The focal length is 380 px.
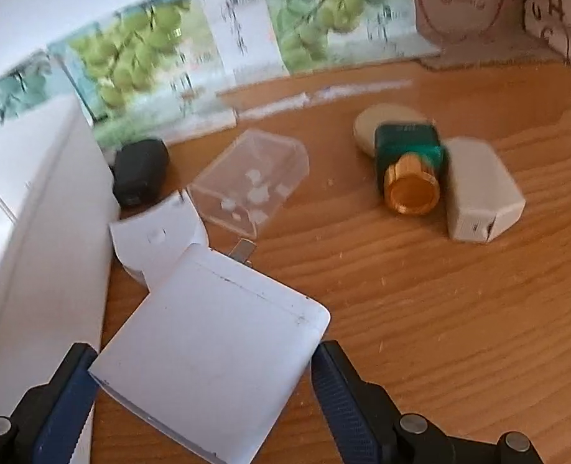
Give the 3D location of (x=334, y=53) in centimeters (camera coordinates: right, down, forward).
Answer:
(5.6, -17.8, 35.7)

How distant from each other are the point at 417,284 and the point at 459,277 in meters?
0.024

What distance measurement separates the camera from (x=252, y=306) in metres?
0.107

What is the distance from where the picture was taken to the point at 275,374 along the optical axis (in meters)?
0.097

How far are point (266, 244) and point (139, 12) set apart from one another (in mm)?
259

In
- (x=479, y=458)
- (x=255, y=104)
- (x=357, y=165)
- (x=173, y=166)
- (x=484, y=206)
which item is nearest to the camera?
(x=479, y=458)

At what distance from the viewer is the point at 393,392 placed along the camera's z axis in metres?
0.153

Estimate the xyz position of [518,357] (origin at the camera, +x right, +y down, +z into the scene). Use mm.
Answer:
(113, 55, 150)

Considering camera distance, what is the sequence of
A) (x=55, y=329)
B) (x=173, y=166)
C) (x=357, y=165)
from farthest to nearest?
(x=173, y=166), (x=357, y=165), (x=55, y=329)

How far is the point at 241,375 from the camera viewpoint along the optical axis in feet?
0.314

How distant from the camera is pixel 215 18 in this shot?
1.058 ft

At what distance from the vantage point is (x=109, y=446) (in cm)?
14.9

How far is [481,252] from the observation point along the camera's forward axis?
0.623ft

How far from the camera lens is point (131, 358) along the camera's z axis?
93 millimetres

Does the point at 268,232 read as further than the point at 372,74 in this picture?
No

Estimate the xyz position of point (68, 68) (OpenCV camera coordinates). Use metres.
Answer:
(-0.211, -0.171, 0.318)

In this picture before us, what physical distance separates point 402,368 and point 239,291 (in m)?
0.094

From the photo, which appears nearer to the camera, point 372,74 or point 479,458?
point 479,458

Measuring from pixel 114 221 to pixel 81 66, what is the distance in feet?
0.666

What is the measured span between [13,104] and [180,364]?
39.1cm

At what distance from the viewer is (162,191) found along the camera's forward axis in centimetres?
26.5

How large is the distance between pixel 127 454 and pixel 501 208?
0.721 ft

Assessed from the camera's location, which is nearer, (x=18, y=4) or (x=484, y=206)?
(x=484, y=206)
